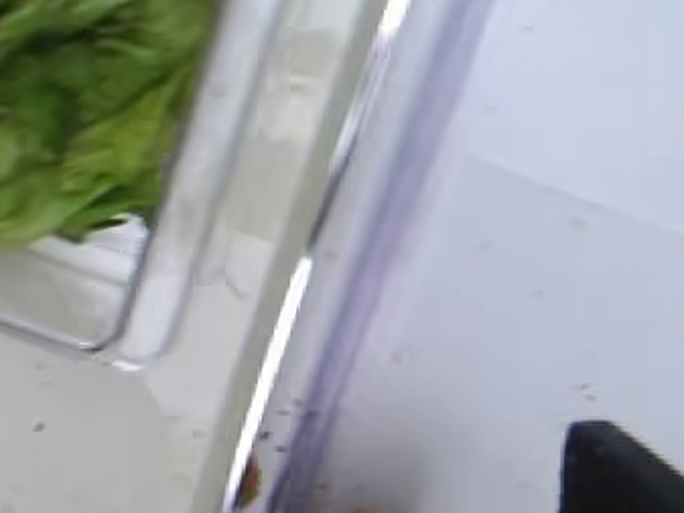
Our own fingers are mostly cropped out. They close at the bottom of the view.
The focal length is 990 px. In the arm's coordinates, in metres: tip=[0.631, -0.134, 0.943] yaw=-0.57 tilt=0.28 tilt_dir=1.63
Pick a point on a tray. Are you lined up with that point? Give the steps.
Tray: pixel (106, 295)
Going straight down, the gripper lands at: (357, 250)
Error right in the picture ≈ -0.074 m
Error up in the picture ≈ -0.015 m
Picture right, in the arm's axes = (cos(yaw), sin(yaw)) = (cos(-0.57), sin(-0.57)) = (0.842, -0.540)
Picture up, in the arm's axes = (-sin(yaw), cos(yaw)) = (0.540, 0.842)
Move = error right × picture right + error up × picture up = -0.074 × (0.842, -0.540) + (-0.015) × (0.540, 0.842) = (-0.070, 0.027) m
New position = tip + move = (0.631, -0.134) + (-0.070, 0.027) = (0.561, -0.107) m
Distance to move = √((-0.070)² + 0.027²) = 0.075 m
Lined up (within 0.02 m)? 0.075 ≥ 0.02, so no
